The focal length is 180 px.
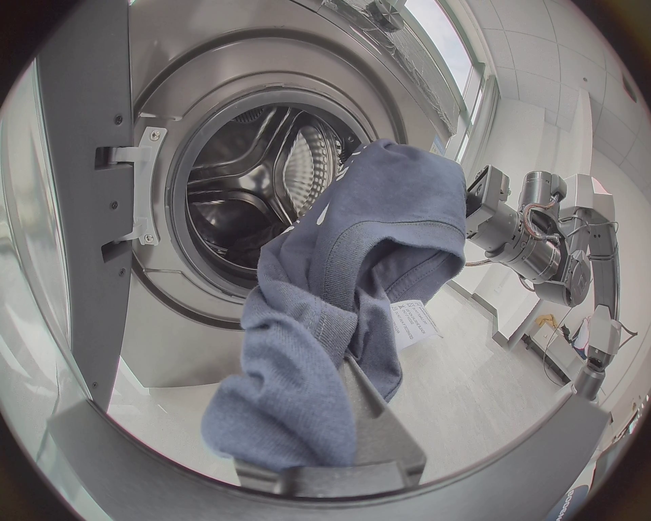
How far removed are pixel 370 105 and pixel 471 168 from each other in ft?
7.251

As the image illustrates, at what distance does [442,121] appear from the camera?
0.259 m

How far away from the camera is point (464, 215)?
114 mm

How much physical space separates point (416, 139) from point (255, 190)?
401 mm

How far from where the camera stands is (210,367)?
310mm

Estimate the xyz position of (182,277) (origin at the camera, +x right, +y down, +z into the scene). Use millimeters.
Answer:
(-194, 25, 198)

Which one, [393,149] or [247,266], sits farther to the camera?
[247,266]

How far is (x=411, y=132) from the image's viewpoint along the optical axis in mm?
248

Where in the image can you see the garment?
(365,223)

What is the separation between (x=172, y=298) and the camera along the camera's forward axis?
0.201m

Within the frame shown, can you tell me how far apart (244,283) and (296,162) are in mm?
371

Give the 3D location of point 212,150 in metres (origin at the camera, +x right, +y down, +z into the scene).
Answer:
(-0.274, -0.265, 0.339)

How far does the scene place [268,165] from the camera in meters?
0.417

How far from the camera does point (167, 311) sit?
200 mm

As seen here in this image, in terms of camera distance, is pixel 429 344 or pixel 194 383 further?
pixel 429 344

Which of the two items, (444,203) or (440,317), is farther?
(440,317)

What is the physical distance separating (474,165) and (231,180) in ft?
7.812

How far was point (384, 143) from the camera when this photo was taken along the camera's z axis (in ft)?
0.497
